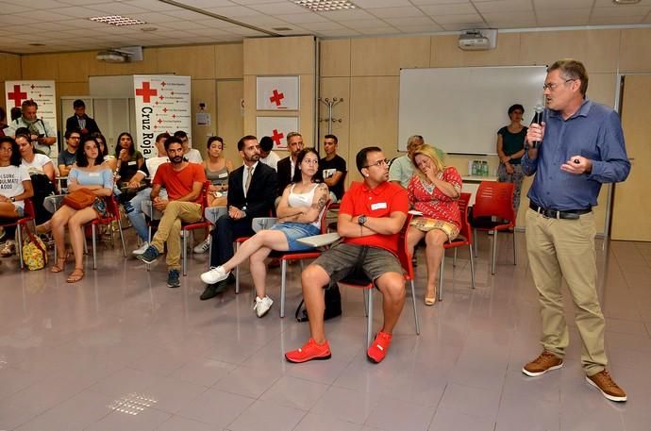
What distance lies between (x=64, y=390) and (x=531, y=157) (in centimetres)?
265

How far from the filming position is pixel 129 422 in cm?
248

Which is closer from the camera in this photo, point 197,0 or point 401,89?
point 197,0

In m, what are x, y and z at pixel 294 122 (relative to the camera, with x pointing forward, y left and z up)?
(8.36, 0.46, 1.40)

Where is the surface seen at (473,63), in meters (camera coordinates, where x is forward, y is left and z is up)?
(7.54, -2.00, 2.05)

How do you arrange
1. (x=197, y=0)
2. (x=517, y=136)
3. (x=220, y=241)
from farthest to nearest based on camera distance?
1. (x=517, y=136)
2. (x=197, y=0)
3. (x=220, y=241)

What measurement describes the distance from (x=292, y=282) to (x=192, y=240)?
6.32 ft

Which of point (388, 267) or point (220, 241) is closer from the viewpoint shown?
point (388, 267)

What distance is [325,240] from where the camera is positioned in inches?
136

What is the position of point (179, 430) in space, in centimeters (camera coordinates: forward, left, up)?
(243, 64, -94)

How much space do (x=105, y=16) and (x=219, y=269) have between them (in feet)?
15.7

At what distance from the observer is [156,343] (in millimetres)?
3404

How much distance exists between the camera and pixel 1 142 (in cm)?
509

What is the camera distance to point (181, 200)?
196 inches

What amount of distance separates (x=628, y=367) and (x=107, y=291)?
12.1 ft

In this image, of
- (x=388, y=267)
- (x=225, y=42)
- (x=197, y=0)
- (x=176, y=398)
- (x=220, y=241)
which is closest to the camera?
(x=176, y=398)

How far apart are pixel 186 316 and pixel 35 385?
118 cm

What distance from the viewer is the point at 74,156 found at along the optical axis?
657cm

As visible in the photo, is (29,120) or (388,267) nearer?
(388,267)

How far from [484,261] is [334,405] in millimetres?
3353

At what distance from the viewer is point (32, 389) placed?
279 centimetres

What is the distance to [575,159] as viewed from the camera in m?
2.54

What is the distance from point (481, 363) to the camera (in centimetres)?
315
